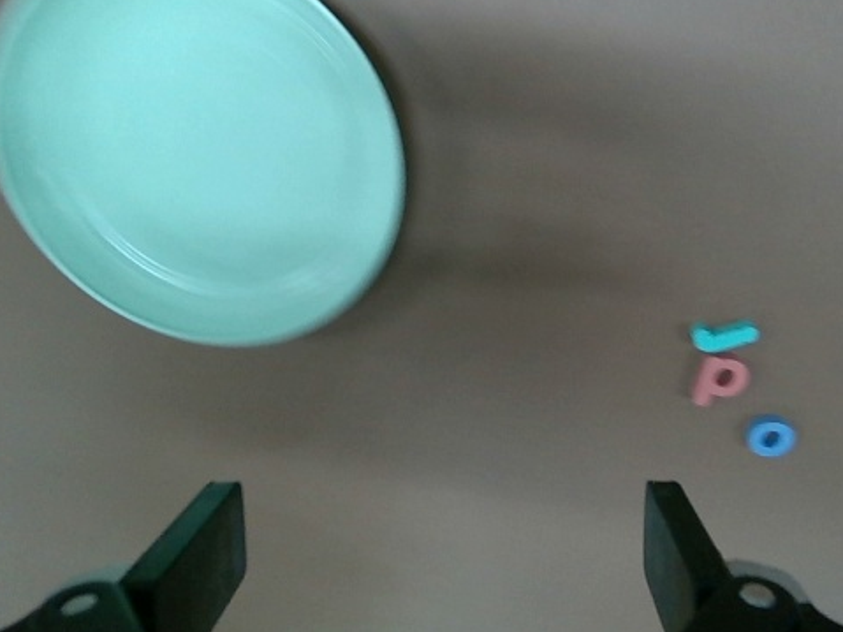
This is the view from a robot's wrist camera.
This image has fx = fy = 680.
**Question:** do i go right to grab the blue plate @ (192, 138)?
**Answer:** No.

**Question:** Robot, how far forward along the tool axis is the blue plate @ (192, 138) from your fingertips?
**Answer:** 0.185 meters.

